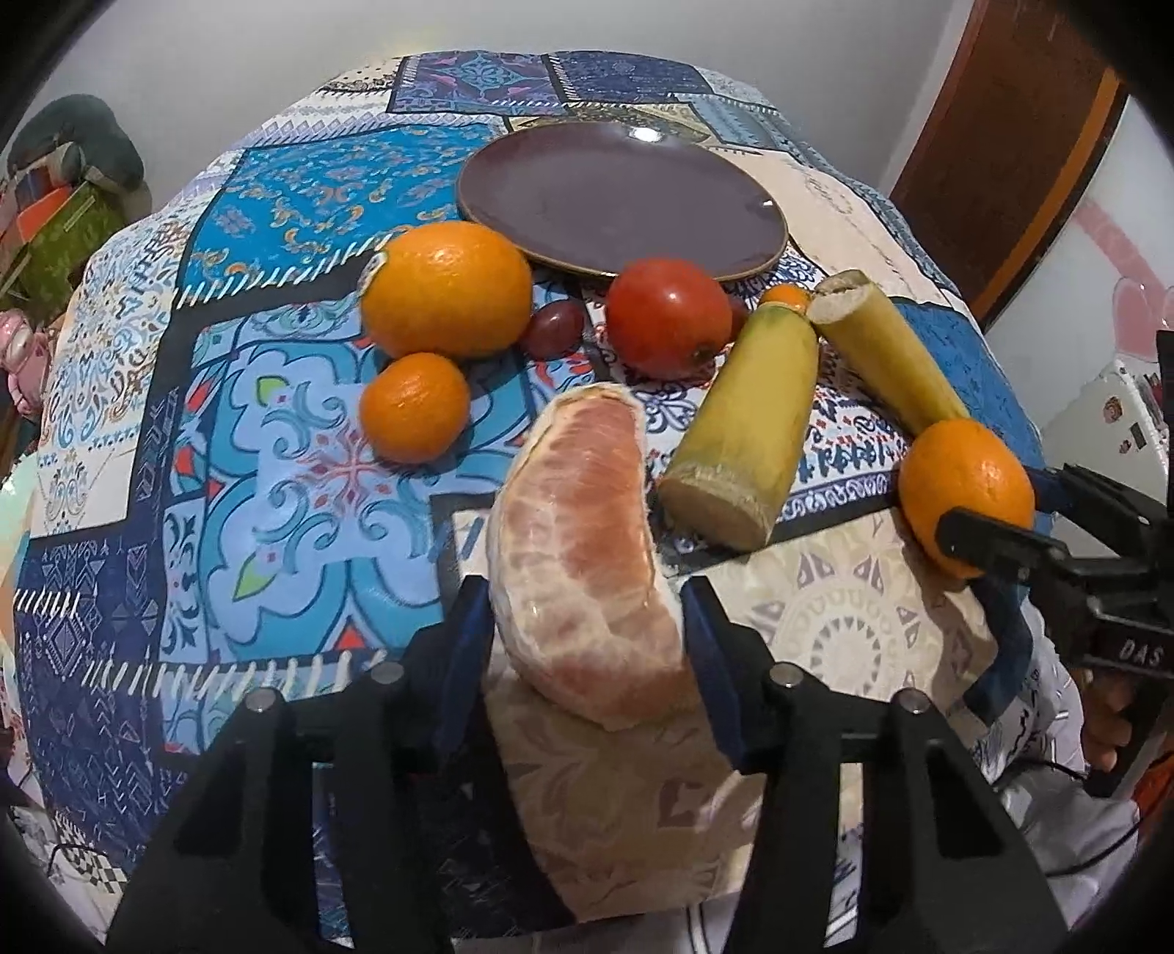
**Is the brown plate at (624, 194) sitting left or right of the small mandarin in the photo?**
Right

**Which way across the photo must the small mandarin be dragged so that it reaches the red tomato at (668, 315)? Answer right or left.**
Right

**In the image, is the peeled pomelo wedge down or up with respect to the red tomato at (668, 315)?**
Down

**Along the camera's depth axis, is the peeled pomelo wedge closer or farther than the grape?**
Closer

**Given a maximum jaw aperture of 10 centimeters, is the peeled pomelo wedge too wide to be grasped between the jaws?**
No

**The peeled pomelo wedge doesn't move. Which direction in the frame, up or down, does the brown plate at (624, 194) have to travel to reach it?**
Down

**If a person carried the brown plate at (624, 194) to the peeled pomelo wedge, would they be moving it farther from the camera or closer to the camera?**
Closer

**From the grape, which vertical direction in the image leads to the peeled pomelo wedge? Say up or down.**
Down

